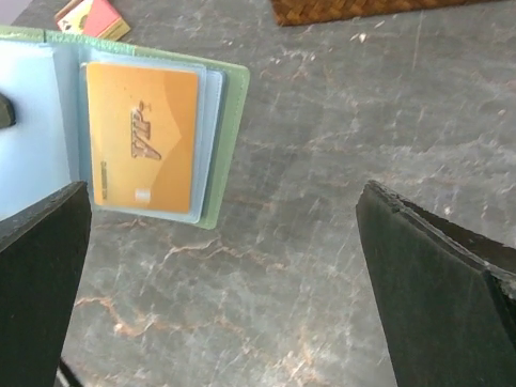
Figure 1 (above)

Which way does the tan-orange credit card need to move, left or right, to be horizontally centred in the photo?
right

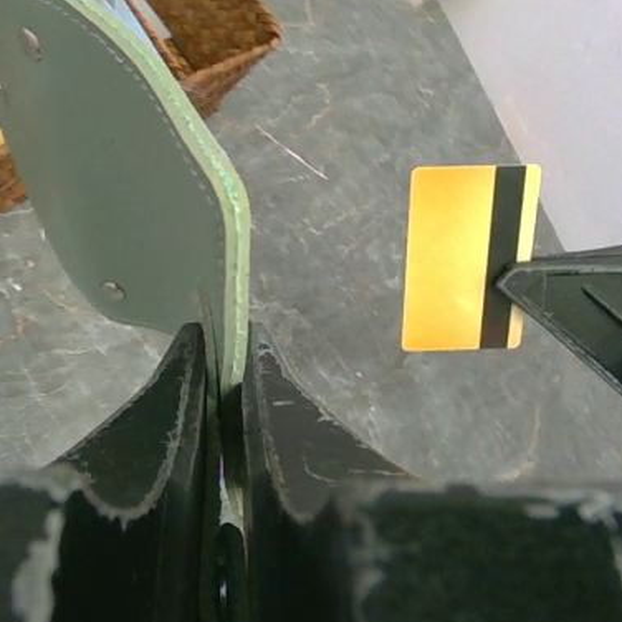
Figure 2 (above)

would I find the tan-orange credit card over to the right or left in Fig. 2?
right

